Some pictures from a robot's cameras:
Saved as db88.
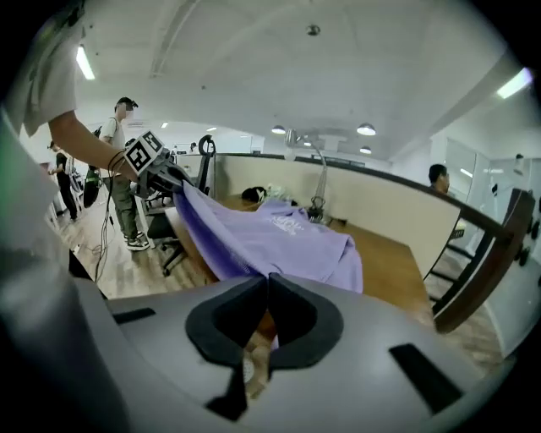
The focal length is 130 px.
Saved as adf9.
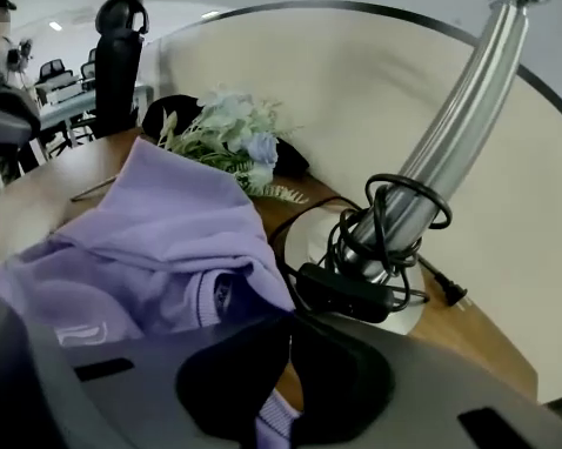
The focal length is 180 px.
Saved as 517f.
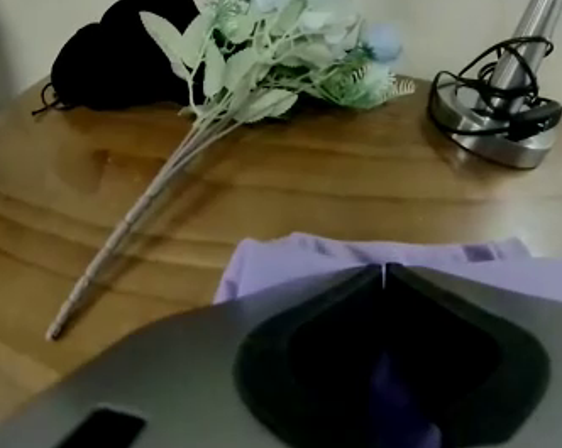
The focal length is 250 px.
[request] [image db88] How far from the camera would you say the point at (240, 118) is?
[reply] Roughly 13.7 ft
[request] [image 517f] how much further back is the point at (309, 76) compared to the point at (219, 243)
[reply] Roughly 0.1 ft
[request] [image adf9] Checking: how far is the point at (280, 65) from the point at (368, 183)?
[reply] Roughly 0.9 ft
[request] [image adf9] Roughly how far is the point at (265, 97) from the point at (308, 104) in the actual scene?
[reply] Roughly 0.3 ft
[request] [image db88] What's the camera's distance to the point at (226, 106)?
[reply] Roughly 11.3 ft
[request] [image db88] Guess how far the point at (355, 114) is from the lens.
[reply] Roughly 9.8 ft
